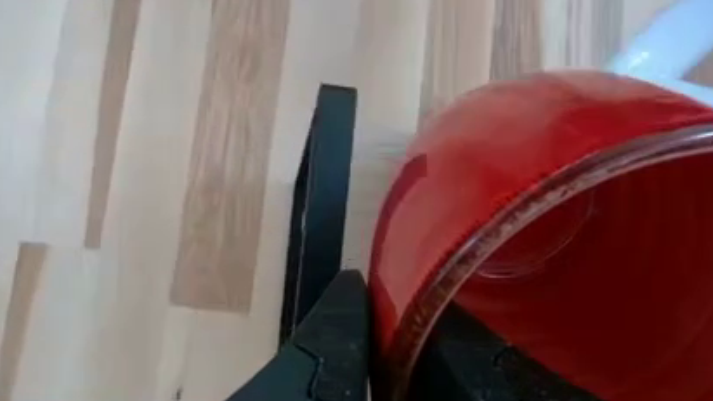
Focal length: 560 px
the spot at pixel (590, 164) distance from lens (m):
0.074
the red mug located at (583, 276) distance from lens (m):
0.150
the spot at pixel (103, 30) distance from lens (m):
0.321
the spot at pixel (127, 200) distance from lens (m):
0.308
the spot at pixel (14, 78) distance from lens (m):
0.311
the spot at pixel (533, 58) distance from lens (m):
0.363
